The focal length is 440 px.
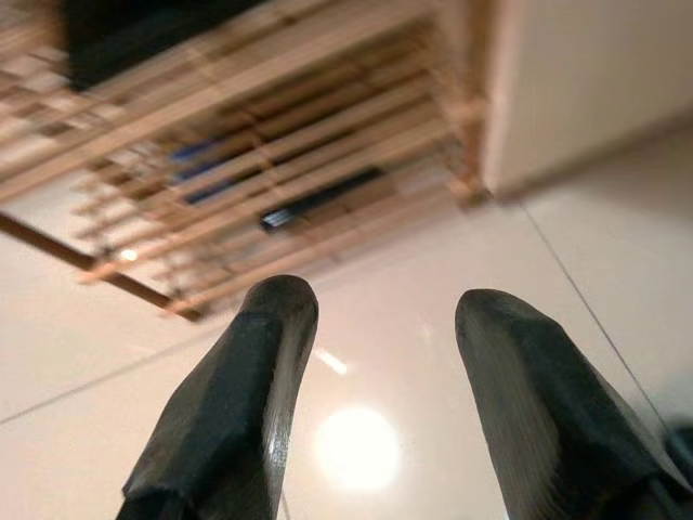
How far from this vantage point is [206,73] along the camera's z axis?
41.9cm

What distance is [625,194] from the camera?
830 mm

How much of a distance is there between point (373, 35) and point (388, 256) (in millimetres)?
477

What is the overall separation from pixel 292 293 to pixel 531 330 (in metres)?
0.04

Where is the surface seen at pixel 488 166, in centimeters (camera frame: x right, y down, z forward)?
(23.3, -15.9, 73.5)

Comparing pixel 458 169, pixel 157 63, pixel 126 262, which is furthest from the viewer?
pixel 458 169

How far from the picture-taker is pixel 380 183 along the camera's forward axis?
83.5 cm

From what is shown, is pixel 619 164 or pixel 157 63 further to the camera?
pixel 619 164

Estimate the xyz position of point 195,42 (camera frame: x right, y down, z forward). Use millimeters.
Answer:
(-146, -206, 412)

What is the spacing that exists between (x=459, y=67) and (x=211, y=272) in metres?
0.54

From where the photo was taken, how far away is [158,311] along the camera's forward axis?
0.88 meters

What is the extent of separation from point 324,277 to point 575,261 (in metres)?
0.45

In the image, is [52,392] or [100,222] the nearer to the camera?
[100,222]

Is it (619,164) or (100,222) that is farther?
(619,164)

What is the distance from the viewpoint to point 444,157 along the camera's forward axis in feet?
2.72

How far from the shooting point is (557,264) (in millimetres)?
774

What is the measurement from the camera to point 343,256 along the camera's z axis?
0.84 m

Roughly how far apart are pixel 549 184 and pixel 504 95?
1.160ft

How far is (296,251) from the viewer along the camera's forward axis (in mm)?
830

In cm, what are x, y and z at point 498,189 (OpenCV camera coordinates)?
(26.8, -13.0, 78.9)

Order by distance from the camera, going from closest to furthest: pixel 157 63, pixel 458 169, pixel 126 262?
pixel 157 63, pixel 126 262, pixel 458 169

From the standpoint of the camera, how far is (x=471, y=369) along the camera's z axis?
3.90 inches

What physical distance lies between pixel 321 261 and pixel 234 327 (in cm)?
77.8
